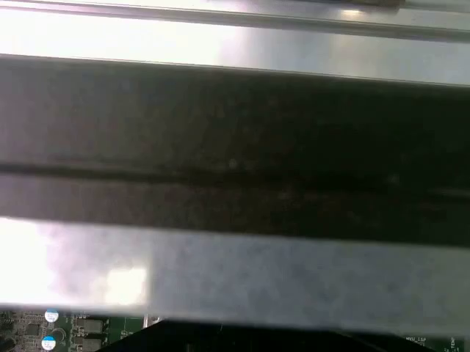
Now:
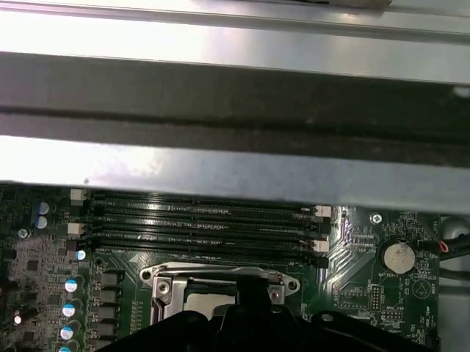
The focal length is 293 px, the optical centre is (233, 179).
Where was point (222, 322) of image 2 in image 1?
on the gripper
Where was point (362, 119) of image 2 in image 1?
on the gripper
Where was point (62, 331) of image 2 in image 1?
out of view
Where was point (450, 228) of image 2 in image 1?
out of view
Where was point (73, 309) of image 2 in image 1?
out of view
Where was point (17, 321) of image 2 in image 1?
out of view
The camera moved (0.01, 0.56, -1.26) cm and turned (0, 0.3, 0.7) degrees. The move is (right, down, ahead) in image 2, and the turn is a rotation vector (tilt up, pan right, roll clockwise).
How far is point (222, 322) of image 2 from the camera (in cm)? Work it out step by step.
Same point in image 1: it moves with the camera, so can't triangulate
Depth ≈ 10.8 cm
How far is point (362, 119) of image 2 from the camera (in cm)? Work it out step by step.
Same point in image 1: it moves with the camera, so can't triangulate
Depth ≈ 4.1 cm
